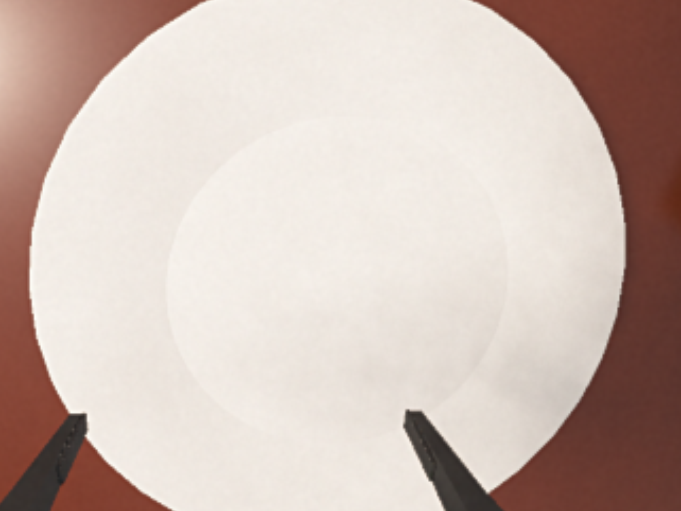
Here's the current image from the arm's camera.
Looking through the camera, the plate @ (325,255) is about 23 cm away.
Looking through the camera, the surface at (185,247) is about 22 cm away.
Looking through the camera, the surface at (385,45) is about 20 cm away.
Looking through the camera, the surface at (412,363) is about 25 cm away.
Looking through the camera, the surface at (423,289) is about 24 cm away.
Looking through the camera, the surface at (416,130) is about 22 cm away.
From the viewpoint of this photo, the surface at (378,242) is 23 cm away.
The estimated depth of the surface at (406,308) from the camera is 24 cm.
